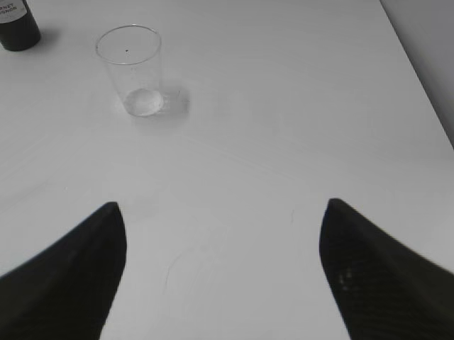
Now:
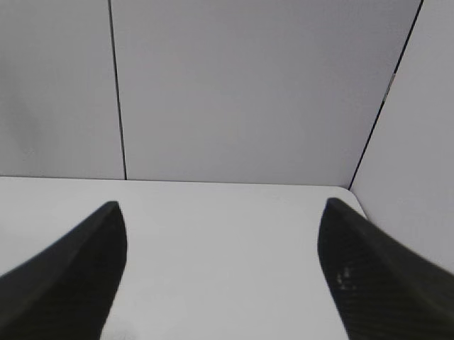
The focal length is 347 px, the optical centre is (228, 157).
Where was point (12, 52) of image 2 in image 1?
out of view
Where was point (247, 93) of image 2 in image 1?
out of view
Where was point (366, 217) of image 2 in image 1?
[386, 15]
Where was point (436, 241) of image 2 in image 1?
[444, 13]
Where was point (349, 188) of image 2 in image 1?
out of view
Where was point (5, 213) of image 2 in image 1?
[66, 14]
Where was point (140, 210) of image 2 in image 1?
[179, 11]
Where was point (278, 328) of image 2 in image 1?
[298, 84]
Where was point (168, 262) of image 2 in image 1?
[207, 45]
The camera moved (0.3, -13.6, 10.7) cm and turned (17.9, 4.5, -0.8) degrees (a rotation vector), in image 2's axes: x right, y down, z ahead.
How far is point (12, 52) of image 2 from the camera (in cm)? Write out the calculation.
In image 1: out of view, so can't triangulate
Depth by eye ~ 46.8 cm
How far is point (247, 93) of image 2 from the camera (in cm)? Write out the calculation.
In image 1: out of view, so can't triangulate
Depth by eye ~ 51.1 cm
